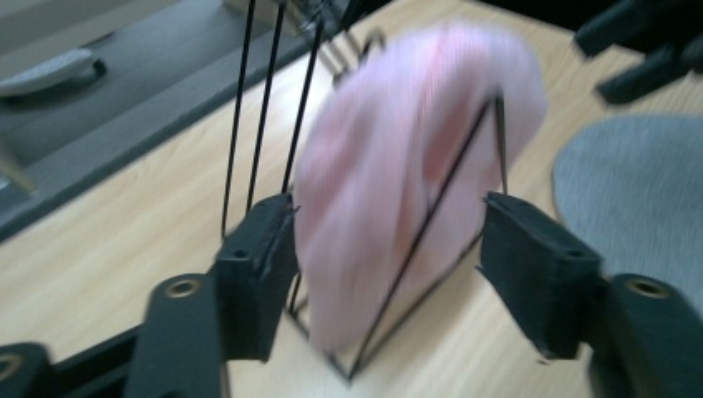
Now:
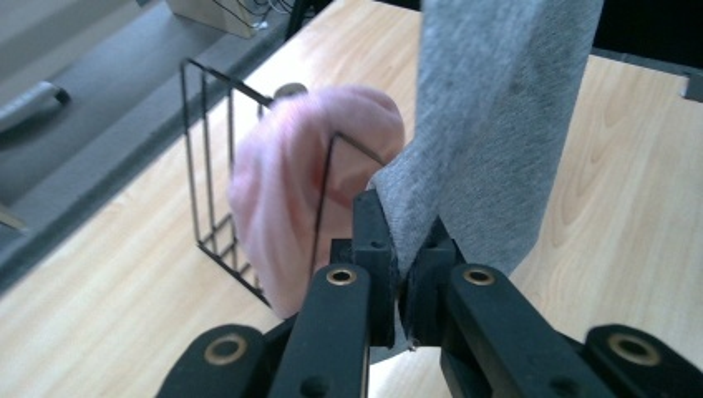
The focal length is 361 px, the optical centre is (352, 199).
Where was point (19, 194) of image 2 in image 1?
[36, 157]
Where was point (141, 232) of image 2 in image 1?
[155, 211]
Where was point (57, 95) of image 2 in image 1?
[95, 64]
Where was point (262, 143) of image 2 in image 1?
[381, 89]
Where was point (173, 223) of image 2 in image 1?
[195, 205]
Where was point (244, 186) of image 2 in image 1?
[331, 153]
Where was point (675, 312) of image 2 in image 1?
out of view
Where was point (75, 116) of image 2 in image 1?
[108, 88]
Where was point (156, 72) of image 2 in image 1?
[197, 57]
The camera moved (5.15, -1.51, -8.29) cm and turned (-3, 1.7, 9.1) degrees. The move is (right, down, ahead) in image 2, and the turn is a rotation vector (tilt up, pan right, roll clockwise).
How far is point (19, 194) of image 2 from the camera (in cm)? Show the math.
Same point in image 1: (36, 157)
Lens distortion: small
With the camera's turn undone = (36, 157) rotated by (3, -1.7, -9.1) degrees = (11, 190)
Disparity in x = 11 - 19 = -8 px, too small to triangulate
Depth by eye ≈ 126.9 cm
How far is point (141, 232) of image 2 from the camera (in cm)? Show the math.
Same point in image 1: (155, 211)
Lens distortion: small
With the camera's turn undone = (155, 211) rotated by (3, -1.7, -9.1) degrees = (144, 225)
Disparity in y = 225 - 232 = -7 px, too small to triangulate
Depth by eye ≈ 41.1 cm
